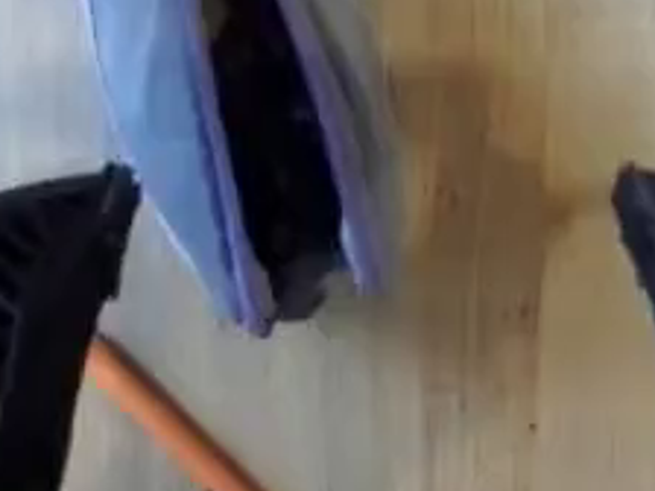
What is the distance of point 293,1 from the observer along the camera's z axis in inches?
10.79

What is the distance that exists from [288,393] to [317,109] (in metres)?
0.144

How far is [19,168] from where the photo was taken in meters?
0.373

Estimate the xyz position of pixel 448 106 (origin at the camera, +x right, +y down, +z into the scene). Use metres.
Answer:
(0.044, -0.051, 0.386)

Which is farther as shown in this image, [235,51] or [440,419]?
[440,419]

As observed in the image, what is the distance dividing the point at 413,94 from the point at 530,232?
0.069 meters

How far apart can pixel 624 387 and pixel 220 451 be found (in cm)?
15.6

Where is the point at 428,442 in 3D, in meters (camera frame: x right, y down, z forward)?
(0.038, 0.074, 0.413)

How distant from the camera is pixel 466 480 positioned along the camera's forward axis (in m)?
0.418

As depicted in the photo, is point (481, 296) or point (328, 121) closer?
point (328, 121)

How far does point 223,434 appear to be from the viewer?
0.402 meters

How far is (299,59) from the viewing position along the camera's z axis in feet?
0.931

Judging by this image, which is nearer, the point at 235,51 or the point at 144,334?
the point at 235,51

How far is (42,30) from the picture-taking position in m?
0.364

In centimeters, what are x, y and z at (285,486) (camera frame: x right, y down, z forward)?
(-1.5, 8.9, 41.0)

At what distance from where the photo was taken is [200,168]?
0.944 feet

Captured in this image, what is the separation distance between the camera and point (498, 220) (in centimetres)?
39.8

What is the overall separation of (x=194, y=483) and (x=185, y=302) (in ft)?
0.223

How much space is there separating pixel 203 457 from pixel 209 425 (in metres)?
0.011

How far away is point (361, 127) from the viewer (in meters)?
0.298
